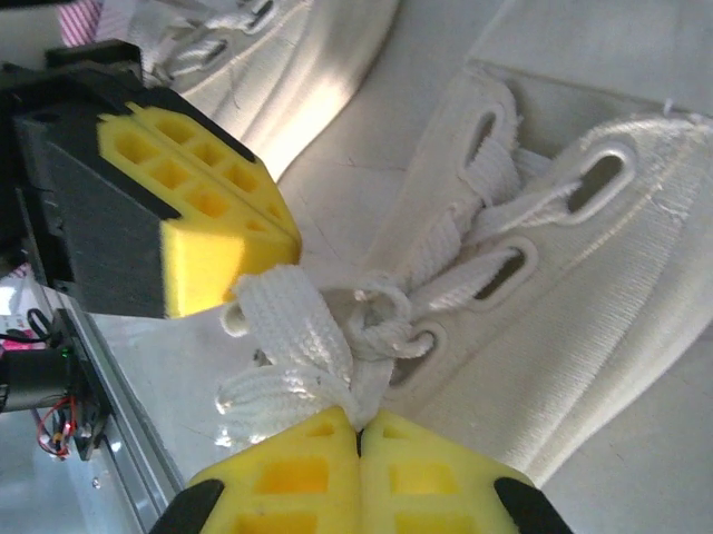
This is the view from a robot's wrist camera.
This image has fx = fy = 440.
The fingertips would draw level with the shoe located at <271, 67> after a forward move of 17.1 centimetres.
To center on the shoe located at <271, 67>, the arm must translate left.
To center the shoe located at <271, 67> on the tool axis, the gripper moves 4.2 centimetres left and 6.7 centimetres up.
